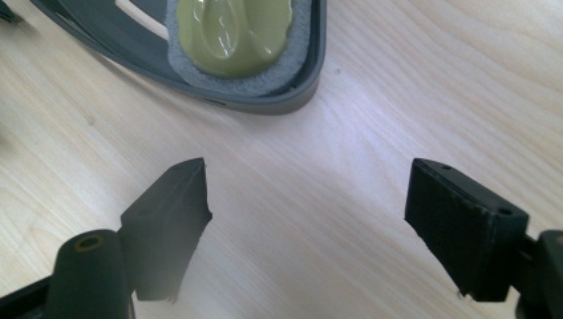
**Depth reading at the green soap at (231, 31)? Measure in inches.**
5.4

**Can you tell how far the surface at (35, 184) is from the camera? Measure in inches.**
7.5

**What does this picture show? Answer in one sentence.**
A robot gripper's two open black fingers are over a light wood-grain surface, with a shiny green object on a grey pad in a dark tray at the top.

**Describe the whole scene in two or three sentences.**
The view looks down on a pale surface with a wood-grain pattern, and a black gripper finger reaches in from each lower side. At the top, partly cut off, is a dark grey tray with rounded corners that holds a glossy olive-green object resting on a grey pad. The space between the gripper's fingers is empty.

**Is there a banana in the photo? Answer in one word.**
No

